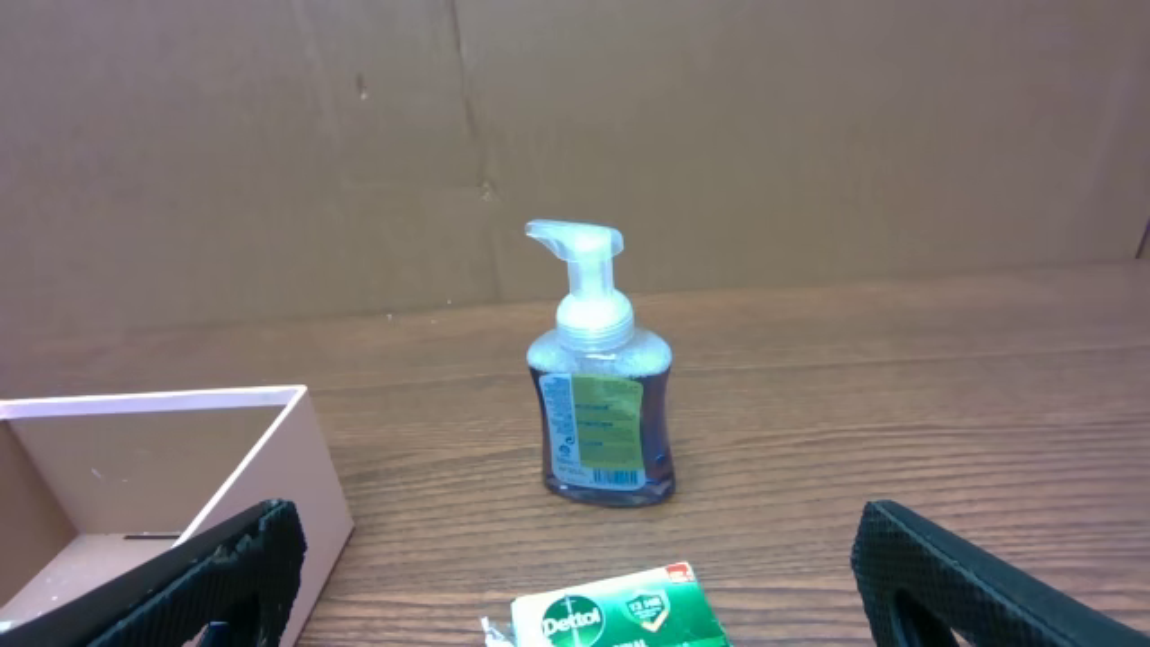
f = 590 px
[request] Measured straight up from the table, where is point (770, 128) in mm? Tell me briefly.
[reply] Measured up from the table, point (770, 128) is at 164 millimeters.
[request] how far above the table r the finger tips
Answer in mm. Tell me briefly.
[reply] The tool tip's height over the table is 185 millimeters.
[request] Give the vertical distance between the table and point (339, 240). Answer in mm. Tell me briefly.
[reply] Measured up from the table, point (339, 240) is at 88 millimeters.
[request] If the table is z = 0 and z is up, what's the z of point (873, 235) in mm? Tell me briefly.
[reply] Point (873, 235) is 49 millimeters above the table.
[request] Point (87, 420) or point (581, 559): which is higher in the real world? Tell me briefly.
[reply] The one that's higher is point (87, 420).
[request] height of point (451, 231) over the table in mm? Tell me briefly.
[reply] Measured up from the table, point (451, 231) is at 88 millimeters.
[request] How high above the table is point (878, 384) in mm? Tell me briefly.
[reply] Measured up from the table, point (878, 384) is at 0 millimeters.
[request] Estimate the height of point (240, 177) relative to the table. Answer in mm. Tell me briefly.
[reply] Point (240, 177) is 163 millimeters above the table.
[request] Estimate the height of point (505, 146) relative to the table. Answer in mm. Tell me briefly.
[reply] Relative to the table, the height of point (505, 146) is 169 millimeters.
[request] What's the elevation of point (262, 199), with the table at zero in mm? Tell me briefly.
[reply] Point (262, 199) is 138 millimeters above the table.
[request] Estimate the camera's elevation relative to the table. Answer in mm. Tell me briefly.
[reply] The lens's height over the table is 258 millimeters.
